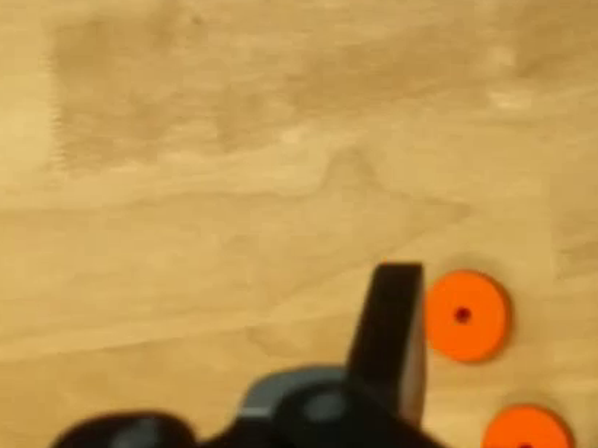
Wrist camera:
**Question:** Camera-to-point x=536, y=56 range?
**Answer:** About 44.0 centimetres.

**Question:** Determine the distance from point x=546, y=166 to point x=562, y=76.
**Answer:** About 3.9 centimetres.

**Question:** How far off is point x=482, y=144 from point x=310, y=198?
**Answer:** About 7.9 centimetres.

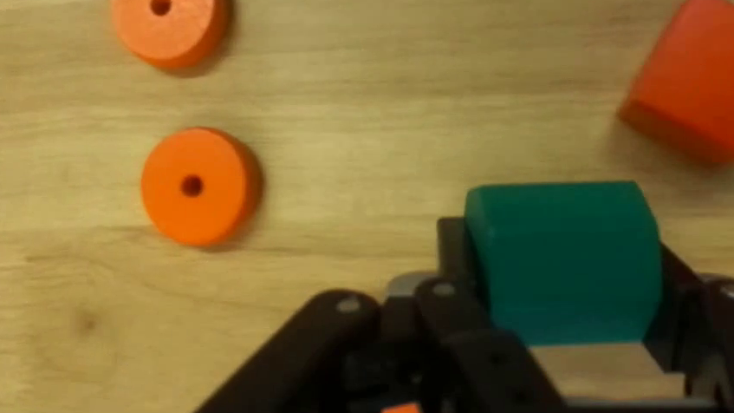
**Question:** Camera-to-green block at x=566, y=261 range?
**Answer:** About 13.6 centimetres.

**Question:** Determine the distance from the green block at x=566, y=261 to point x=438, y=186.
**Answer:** About 6.4 centimetres.

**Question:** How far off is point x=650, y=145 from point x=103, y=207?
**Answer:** About 17.6 centimetres.

